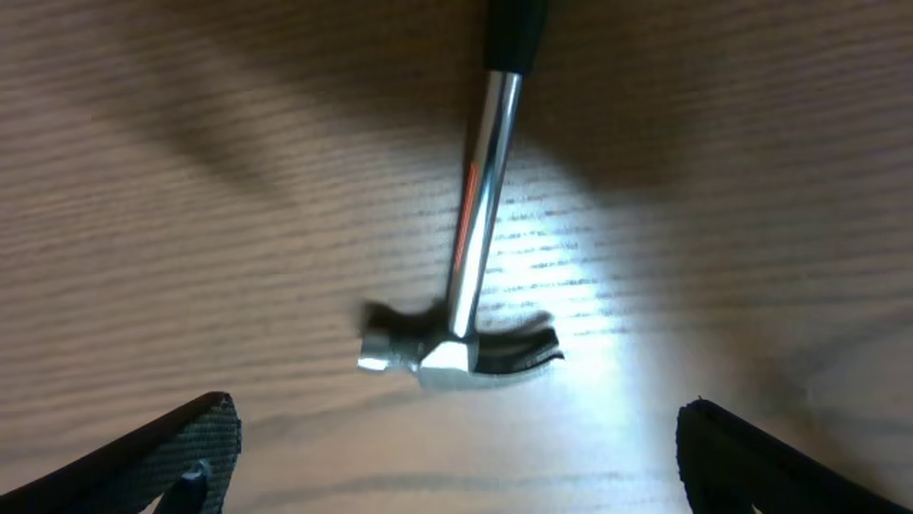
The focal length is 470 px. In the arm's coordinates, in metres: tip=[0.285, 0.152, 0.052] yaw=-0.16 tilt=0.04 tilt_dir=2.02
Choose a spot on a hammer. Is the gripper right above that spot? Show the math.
Hammer: pixel (430, 343)
Spot straight below the gripper: (461, 291)
Error right in the image: about -0.010 m
Error up in the image: about -0.019 m
Image right, in the arm's axes = (cos(yaw), sin(yaw)) = (cos(-0.16), sin(-0.16)) = (0.987, -0.159)
Image up, in the arm's axes = (-sin(yaw), cos(yaw)) = (0.159, 0.987)
Move = error right * image right + error up * image up = -0.010 * (0.987, -0.159) + (-0.019) * (0.159, 0.987) = (-0.013, -0.017) m
Target = tip + move = (0.285, 0.152) + (-0.013, -0.017) = (0.272, 0.135) m
Distance to move = sqrt((-0.013)^2 + (-0.017)^2) = 0.021 m
Lined up (within 0.02 m)? 0.021 >= 0.02, so no
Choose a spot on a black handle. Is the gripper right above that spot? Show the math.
Black handle: pixel (508, 42)
Spot straight below the gripper: (461, 291)
Error right in the image: about 0.011 m
Error up in the image: about 0.072 m
Image right, in the arm's axes = (cos(yaw), sin(yaw)) = (cos(-0.16), sin(-0.16)) = (0.987, -0.159)
Image up, in the arm's axes = (-sin(yaw), cos(yaw)) = (0.159, 0.987)
Move = error right * image right + error up * image up = 0.011 * (0.987, -0.159) + 0.072 * (0.159, 0.987) = (0.022, 0.069) m
Target = tip + move = (0.285, 0.152) + (0.022, 0.069) = (0.307, 0.221) m
Distance to move = sqrt(0.022^2 + 0.069^2) = 0.072 m
Lined up (within 0.02 m)? 0.072 >= 0.02, so no
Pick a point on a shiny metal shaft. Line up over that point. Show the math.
Shiny metal shaft: pixel (502, 94)
Spot straight below the gripper: (461, 291)
Error right in the image: about 0.010 m
Error up in the image: about 0.059 m
Image right, in the arm's axes = (cos(yaw), sin(yaw)) = (cos(-0.16), sin(-0.16)) = (0.987, -0.159)
Image up, in the arm's axes = (-sin(yaw), cos(yaw)) = (0.159, 0.987)
Move = error right * image right + error up * image up = 0.010 * (0.987, -0.159) + 0.059 * (0.159, 0.987) = (0.019, 0.057) m
Target = tip + move = (0.285, 0.152) + (0.019, 0.057) = (0.304, 0.209) m
Distance to move = sqrt(0.019^2 + 0.057^2) = 0.060 m
Lined up before moving (within 0.02 m)? 0.060 >= 0.02, so no
